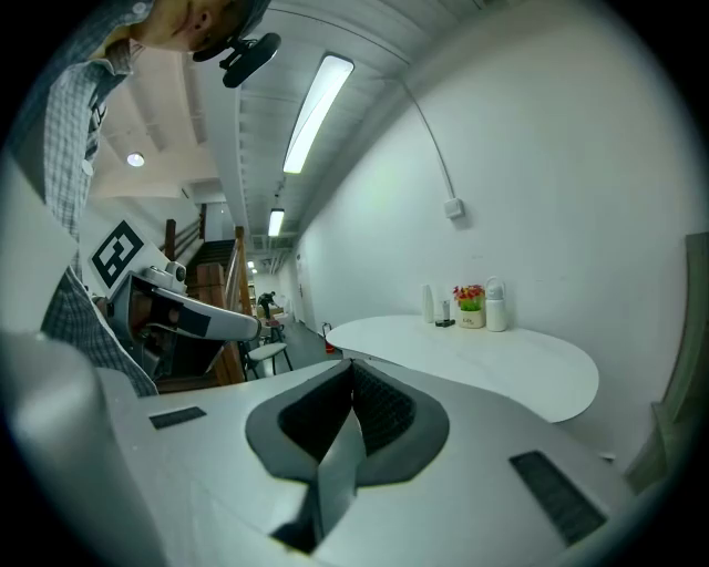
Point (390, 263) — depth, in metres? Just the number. 1.25
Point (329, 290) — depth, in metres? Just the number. 2.44
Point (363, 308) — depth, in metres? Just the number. 1.66
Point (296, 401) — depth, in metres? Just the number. 0.05
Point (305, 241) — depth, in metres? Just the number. 3.35
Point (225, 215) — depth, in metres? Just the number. 4.55
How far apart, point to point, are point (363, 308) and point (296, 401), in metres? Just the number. 1.63
